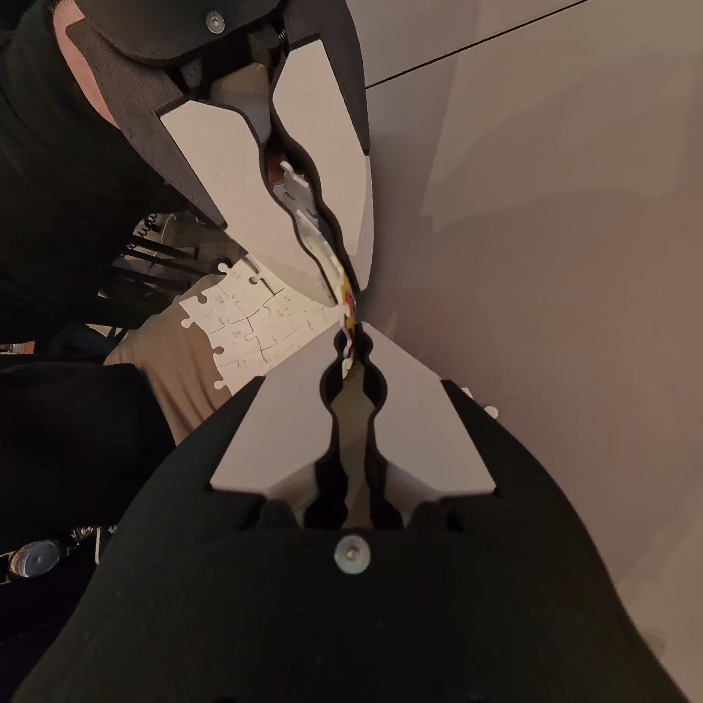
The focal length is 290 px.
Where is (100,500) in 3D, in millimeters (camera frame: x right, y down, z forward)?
(-206, 123, 243)

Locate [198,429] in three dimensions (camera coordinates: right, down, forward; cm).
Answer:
(-3.9, 2.0, 7.6)

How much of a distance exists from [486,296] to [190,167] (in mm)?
130

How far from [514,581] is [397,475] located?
27 millimetres

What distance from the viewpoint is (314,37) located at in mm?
108

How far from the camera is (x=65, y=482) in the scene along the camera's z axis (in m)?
0.23

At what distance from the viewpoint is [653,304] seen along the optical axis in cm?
10.0

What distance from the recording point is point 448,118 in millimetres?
152

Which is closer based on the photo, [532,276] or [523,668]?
[523,668]

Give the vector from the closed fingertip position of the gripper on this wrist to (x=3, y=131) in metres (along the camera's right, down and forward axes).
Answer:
(-0.236, -0.134, 0.047)

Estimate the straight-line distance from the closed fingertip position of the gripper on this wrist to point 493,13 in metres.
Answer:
0.18

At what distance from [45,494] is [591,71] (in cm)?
40.9

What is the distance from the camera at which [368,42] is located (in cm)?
20.5

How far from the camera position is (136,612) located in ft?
0.14

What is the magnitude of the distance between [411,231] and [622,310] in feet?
0.32

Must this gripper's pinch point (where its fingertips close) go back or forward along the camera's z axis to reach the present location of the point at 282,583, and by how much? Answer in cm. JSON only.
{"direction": "back", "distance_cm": 10.6}

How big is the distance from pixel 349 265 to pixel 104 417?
295 mm

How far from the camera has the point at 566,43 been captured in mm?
123

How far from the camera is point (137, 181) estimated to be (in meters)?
0.24

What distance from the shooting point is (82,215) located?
260 mm

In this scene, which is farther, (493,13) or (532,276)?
(493,13)

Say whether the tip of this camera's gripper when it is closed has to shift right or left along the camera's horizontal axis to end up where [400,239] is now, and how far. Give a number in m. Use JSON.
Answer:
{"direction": "right", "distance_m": 0.026}

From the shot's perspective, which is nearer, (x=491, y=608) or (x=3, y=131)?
(x=491, y=608)

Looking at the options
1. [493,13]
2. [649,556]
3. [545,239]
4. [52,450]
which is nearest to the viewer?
[649,556]

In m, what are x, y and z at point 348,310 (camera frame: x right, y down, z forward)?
(-0.002, -0.018, 0.132)

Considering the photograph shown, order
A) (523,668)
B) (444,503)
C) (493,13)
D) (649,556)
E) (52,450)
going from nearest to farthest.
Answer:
(523,668)
(444,503)
(649,556)
(493,13)
(52,450)

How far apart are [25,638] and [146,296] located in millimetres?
2021
